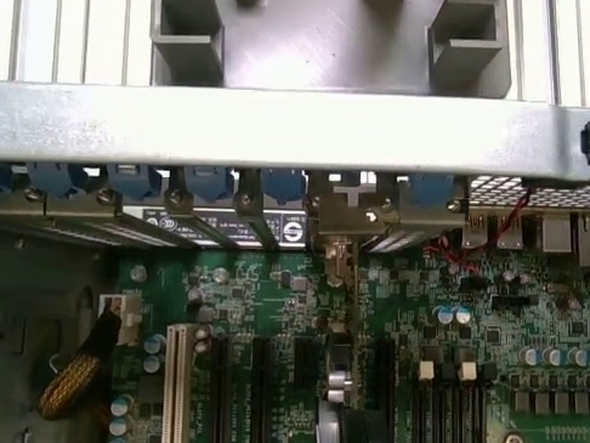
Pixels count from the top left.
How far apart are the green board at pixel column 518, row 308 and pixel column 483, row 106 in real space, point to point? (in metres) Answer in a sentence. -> I'd say 0.176 m.
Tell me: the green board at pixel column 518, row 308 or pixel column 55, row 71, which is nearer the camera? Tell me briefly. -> The green board at pixel column 518, row 308.
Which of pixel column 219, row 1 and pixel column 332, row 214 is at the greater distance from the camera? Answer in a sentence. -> Pixel column 219, row 1 sits farther back.
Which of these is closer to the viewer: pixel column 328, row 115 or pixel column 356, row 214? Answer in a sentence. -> Pixel column 328, row 115 is closer.
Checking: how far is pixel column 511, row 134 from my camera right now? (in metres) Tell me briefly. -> Roughly 0.099 m from the viewpoint.
